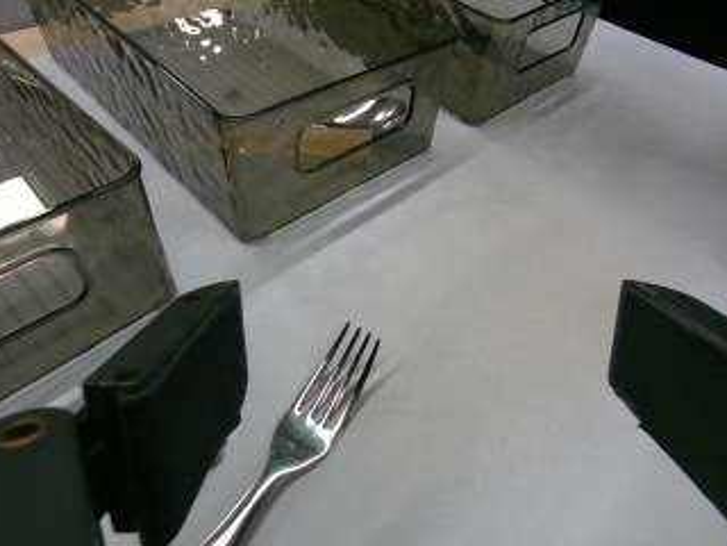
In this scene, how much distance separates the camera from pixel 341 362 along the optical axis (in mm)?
223

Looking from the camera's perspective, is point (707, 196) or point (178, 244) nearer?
point (178, 244)

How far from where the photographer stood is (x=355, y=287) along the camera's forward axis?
0.252 meters

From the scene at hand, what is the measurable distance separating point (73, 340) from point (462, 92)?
0.283 m

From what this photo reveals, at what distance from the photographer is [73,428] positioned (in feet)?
0.209

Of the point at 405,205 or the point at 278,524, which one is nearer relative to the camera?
the point at 278,524

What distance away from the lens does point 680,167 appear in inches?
13.55

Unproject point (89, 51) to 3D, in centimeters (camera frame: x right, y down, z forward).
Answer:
(-16.1, -13.1, 29.8)

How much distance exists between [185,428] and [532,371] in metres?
0.187

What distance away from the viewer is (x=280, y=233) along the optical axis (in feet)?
0.897

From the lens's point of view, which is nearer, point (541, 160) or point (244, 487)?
point (244, 487)

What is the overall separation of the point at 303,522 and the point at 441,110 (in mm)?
296

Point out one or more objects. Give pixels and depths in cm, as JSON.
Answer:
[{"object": "fork", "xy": [307, 426], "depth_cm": 20.3}]

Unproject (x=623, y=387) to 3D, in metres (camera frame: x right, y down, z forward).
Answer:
(0.050, 0.022, 0.091)

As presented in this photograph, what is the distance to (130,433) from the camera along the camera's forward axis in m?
0.064

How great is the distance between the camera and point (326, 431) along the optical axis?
0.662ft

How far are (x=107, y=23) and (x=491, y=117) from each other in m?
0.250

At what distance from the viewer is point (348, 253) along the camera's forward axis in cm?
26.7
